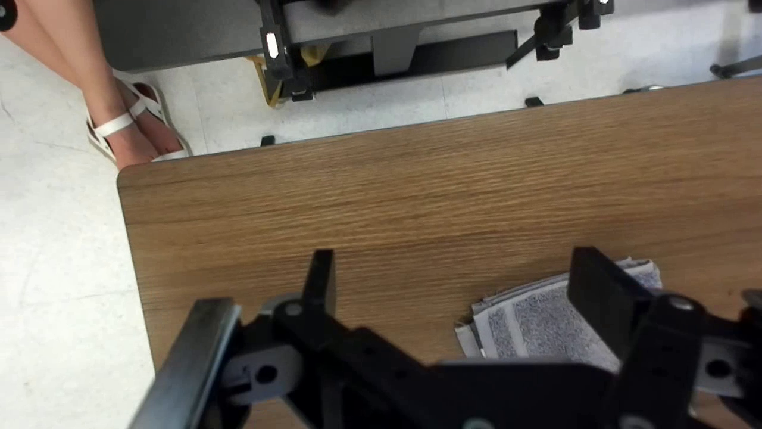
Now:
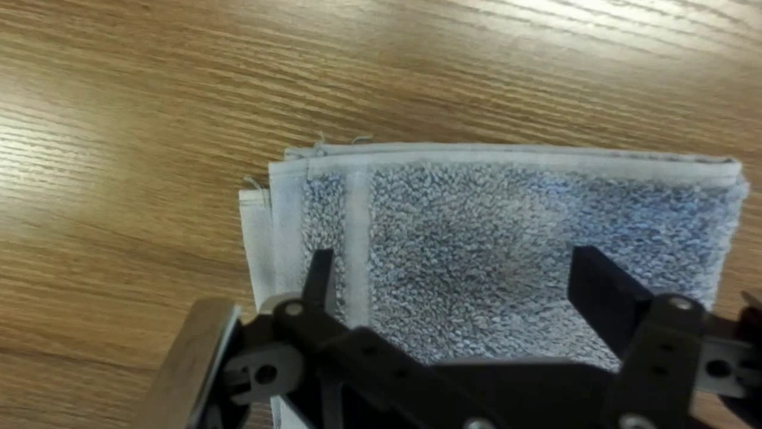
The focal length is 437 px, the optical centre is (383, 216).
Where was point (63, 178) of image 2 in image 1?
hidden
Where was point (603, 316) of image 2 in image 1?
on the gripper
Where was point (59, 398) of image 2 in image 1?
out of view
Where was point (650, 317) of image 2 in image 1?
on the gripper
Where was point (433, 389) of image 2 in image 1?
on the gripper
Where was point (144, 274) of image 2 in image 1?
hidden
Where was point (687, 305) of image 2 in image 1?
on the gripper
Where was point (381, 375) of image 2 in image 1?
on the gripper
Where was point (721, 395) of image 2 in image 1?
on the gripper
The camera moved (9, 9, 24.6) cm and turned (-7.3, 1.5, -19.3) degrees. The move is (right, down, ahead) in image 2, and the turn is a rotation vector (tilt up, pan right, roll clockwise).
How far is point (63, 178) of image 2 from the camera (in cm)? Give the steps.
Match in image 1: hidden, so can't triangulate
Estimated depth ≈ 19.0 cm
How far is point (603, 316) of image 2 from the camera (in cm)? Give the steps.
Match in image 1: it moves with the camera, so can't triangulate
Estimated depth ≈ 13.9 cm
